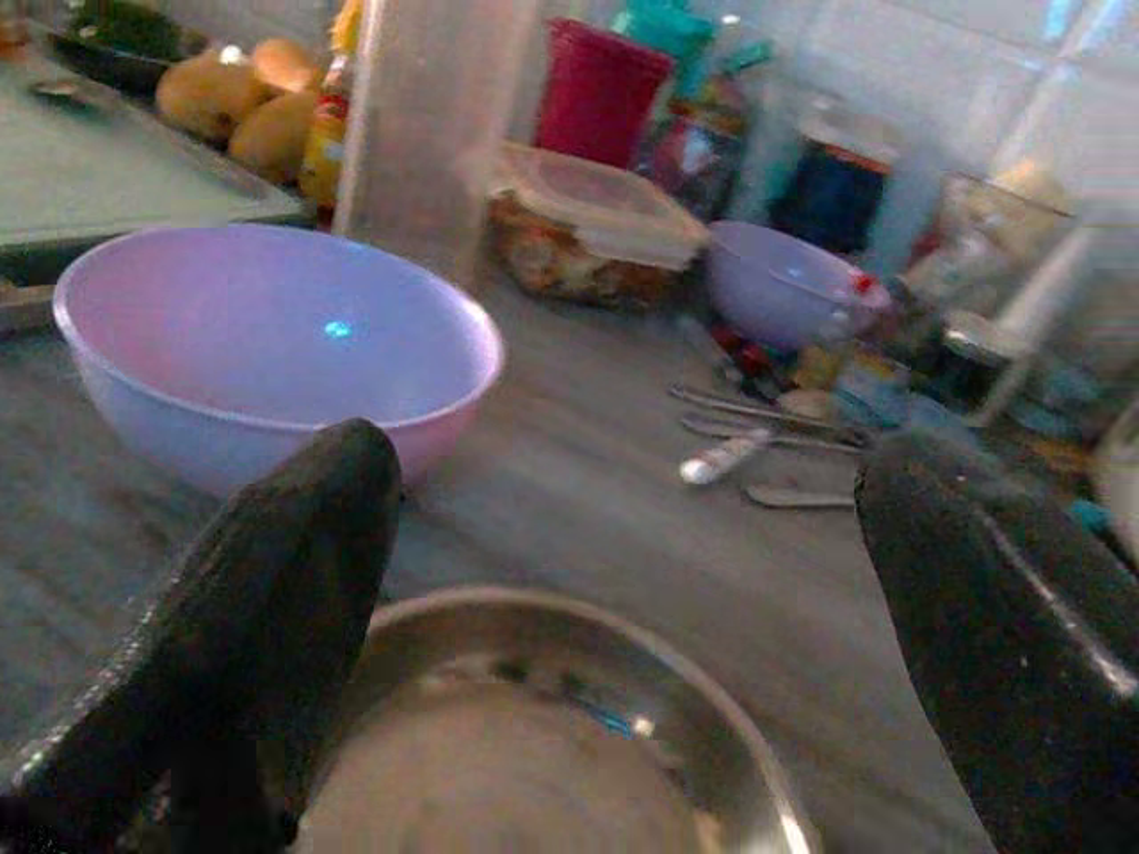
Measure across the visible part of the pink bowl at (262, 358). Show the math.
Actual size ≈ 13.4 cm
Endpoints: (77, 365), (502, 350)
Apparent size = √((502 - 77)² + (365 - 350)²) = 425 px
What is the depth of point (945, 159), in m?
0.586
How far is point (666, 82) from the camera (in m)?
0.585
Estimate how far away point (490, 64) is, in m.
0.355
